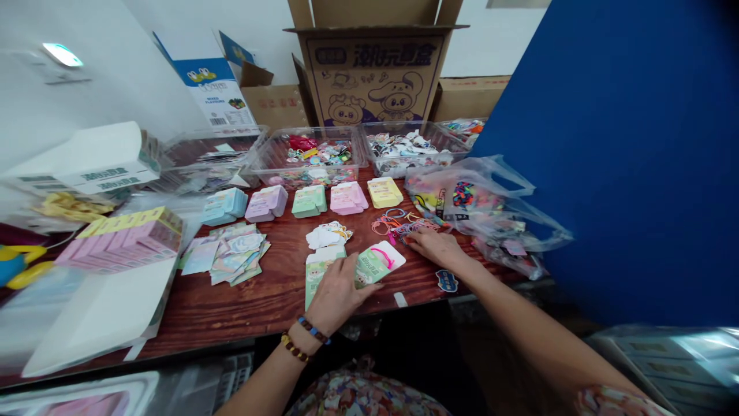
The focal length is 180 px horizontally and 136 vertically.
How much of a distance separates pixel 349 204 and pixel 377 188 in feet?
0.402

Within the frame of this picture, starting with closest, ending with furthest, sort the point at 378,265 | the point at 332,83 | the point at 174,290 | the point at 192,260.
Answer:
the point at 378,265 → the point at 174,290 → the point at 192,260 → the point at 332,83

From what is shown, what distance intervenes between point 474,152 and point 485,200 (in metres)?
0.228

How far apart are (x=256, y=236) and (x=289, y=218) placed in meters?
0.105

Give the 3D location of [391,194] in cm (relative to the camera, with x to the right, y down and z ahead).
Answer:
(8.3, -5.0, 53.2)

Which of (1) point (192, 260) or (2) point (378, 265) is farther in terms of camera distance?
(1) point (192, 260)

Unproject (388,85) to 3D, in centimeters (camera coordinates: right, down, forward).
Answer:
(10.4, -67.6, 75.2)

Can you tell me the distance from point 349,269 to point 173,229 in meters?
0.464

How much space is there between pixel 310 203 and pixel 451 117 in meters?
0.959

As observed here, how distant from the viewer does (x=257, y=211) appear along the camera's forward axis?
1.582 ft

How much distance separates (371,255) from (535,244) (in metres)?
0.343

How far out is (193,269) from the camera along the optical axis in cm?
40.8

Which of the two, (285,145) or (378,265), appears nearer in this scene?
(378,265)

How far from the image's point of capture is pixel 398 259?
32.3 cm

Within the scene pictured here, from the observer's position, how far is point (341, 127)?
91.4cm

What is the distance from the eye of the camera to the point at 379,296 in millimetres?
351

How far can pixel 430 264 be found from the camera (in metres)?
0.405

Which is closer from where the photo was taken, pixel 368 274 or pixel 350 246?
pixel 368 274

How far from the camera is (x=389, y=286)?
14.37 inches

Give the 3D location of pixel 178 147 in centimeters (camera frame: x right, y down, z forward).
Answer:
(-71.7, -30.7, 69.3)

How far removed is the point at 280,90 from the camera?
2.603 feet

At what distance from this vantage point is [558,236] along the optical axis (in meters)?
0.339

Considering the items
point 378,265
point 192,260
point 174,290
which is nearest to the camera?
point 378,265
